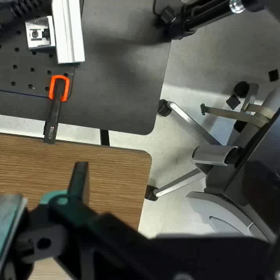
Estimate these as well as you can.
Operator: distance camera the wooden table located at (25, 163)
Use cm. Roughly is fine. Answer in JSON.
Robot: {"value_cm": 46}
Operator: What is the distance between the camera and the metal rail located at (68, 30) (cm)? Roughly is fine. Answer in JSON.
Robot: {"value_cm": 41}
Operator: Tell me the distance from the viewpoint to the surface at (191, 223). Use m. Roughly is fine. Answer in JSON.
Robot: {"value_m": 1.40}
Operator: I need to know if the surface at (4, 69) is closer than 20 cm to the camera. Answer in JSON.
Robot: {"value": false}
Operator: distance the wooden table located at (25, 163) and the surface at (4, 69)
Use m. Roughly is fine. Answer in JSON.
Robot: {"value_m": 0.15}
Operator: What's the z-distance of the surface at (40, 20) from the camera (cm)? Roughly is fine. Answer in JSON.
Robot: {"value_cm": 40}
